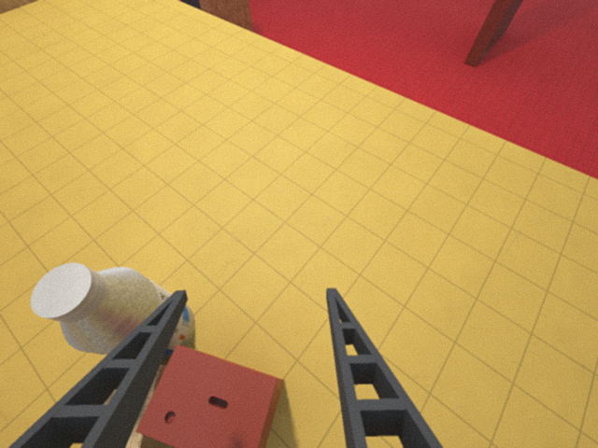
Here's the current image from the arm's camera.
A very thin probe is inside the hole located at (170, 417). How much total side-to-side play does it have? ~0.007 m
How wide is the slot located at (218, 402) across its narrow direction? ~0.005 m
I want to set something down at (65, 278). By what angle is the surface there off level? ~0 degrees
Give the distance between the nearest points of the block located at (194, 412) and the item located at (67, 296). ~0.020 m
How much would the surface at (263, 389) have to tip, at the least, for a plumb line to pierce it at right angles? ~0 degrees
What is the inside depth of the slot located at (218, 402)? ~0.008 m
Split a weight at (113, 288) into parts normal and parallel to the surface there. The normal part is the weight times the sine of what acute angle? ~30 degrees
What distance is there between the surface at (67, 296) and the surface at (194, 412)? ~0.099 m
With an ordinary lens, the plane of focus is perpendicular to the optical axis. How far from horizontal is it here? ~30 degrees
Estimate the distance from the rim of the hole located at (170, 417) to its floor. ~0.004 m
